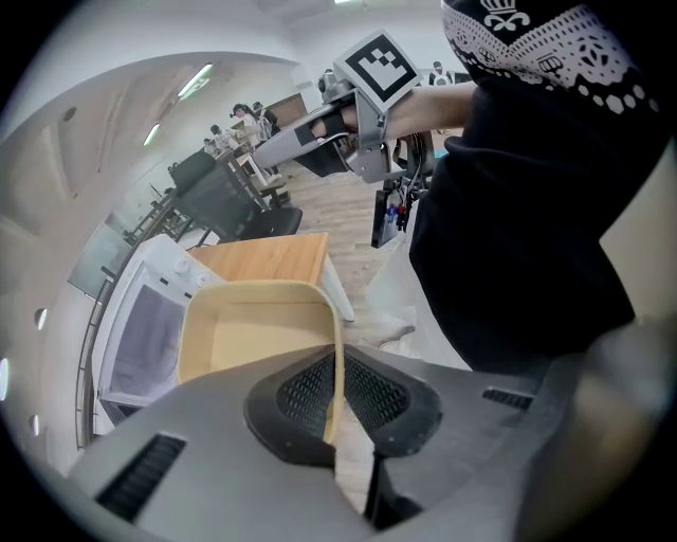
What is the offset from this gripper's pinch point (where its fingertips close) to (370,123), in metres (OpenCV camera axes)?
(0.022, -0.183, 0.001)

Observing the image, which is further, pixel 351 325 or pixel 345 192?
pixel 345 192

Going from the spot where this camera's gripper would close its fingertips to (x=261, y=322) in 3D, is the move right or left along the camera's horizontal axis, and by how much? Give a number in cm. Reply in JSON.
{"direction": "left", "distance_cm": 8.9}

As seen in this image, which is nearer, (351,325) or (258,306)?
(258,306)

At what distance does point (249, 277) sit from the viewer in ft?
1.474

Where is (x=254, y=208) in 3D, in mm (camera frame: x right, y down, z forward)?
(-712, -531, 1237)

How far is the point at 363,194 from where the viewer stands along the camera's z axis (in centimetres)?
172.2

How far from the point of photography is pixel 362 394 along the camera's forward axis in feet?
0.270

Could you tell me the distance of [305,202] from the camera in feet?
6.392

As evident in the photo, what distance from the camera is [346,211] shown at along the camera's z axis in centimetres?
164.2

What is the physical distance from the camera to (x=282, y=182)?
103.4cm

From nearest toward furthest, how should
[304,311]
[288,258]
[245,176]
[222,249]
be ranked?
[304,311] → [288,258] → [222,249] → [245,176]

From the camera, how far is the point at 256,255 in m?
0.498

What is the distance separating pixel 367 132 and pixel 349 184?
79.86 inches

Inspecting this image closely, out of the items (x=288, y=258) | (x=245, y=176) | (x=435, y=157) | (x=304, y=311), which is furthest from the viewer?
(x=245, y=176)

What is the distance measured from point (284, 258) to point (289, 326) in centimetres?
33.4

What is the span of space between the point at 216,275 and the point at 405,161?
1.467 m

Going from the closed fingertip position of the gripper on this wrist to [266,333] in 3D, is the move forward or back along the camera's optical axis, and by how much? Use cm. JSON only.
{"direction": "forward", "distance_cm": 4.4}

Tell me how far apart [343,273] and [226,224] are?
979 mm

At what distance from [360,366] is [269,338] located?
0.108m

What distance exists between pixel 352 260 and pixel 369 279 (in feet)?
0.738

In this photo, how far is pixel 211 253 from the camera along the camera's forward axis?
1.950 ft

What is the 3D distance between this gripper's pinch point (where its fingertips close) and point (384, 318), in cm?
97.9

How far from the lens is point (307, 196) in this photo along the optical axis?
79.28 inches

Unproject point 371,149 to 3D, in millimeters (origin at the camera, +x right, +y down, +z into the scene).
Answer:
(36, -126, 143)

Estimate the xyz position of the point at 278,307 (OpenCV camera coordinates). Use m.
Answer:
(-0.061, 0.040, 0.159)

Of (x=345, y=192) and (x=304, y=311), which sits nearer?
(x=304, y=311)
